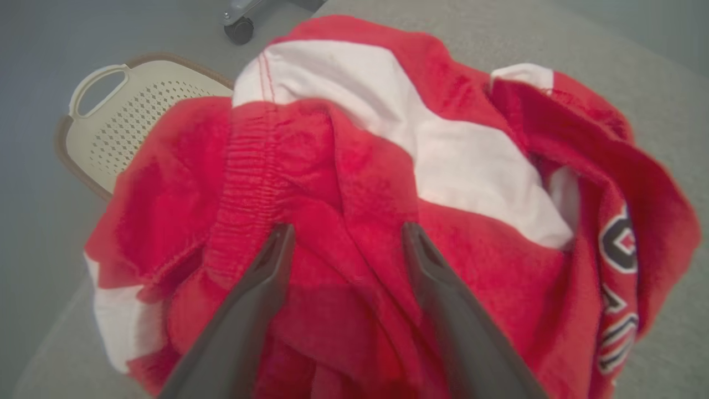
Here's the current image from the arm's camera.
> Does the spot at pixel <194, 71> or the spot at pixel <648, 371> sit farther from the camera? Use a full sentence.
Of the spot at pixel <194, 71> and the spot at pixel <648, 371>, the more remote from the camera is the spot at pixel <194, 71>.
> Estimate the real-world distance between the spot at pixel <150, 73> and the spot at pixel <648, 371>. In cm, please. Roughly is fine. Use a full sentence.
Between the spot at pixel <150, 73> and the spot at pixel <648, 371>, the distance is 63 cm.
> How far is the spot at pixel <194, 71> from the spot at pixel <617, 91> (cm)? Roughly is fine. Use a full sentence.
In the real scene, the spot at pixel <194, 71> and the spot at pixel <617, 91> are separated by 50 cm, point to point.
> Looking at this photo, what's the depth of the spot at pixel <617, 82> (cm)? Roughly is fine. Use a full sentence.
The camera depth at the spot at pixel <617, 82> is 16 cm.
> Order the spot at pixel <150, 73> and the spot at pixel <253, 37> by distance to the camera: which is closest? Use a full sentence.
Looking at the spot at pixel <150, 73> and the spot at pixel <253, 37>, what sits nearer the lens is the spot at pixel <150, 73>.
